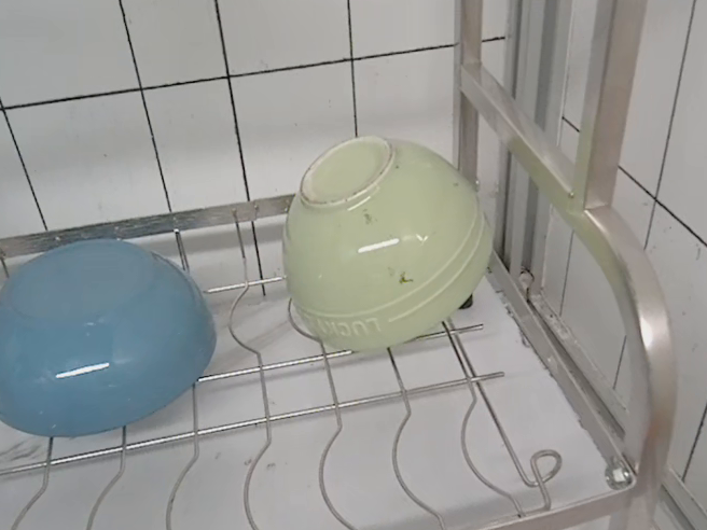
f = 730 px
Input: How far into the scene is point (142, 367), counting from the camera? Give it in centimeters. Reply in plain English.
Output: Looks like 34.5 cm.
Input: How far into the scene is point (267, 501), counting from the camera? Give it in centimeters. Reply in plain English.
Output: Looks like 37.3 cm.
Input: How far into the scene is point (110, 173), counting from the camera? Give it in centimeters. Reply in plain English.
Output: Looks like 48.5 cm.
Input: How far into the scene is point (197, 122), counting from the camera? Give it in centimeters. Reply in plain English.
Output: Looks like 48.2 cm.
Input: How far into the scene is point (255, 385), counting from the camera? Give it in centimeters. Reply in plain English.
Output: Looks like 45.1 cm.
